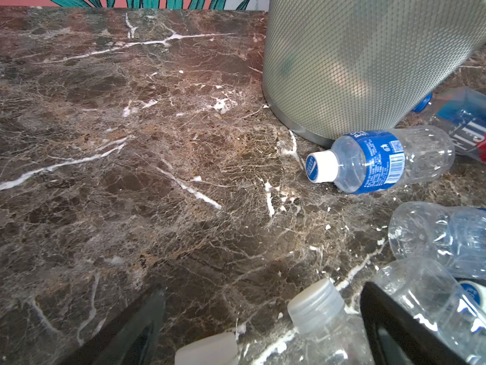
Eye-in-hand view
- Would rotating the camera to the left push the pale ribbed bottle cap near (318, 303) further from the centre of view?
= yes
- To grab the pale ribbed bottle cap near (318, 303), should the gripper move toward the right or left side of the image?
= right
